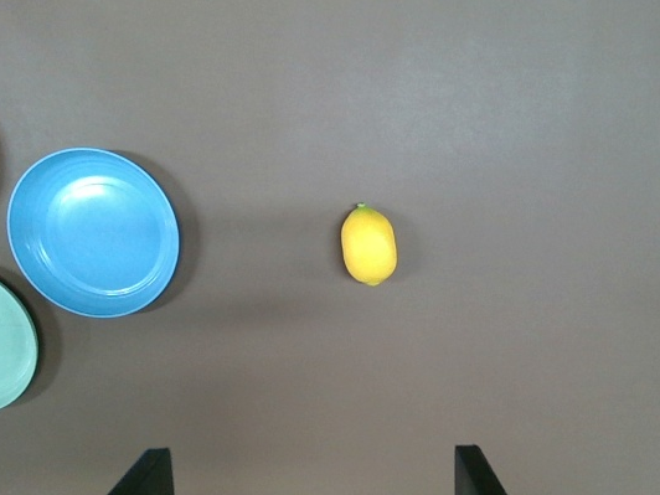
- Up or down from the gripper's aim in the wrist cam: how far to the lemon near (366, 232)? [inches]
= 2.7 up
- So is the lemon near (366, 232) left of the fingers, or right of them?
= right
- Forward distance along the gripper's pointing direction, fingertips to the lemon near (366, 232)? [inches] Leave out the unit.
= 14.7
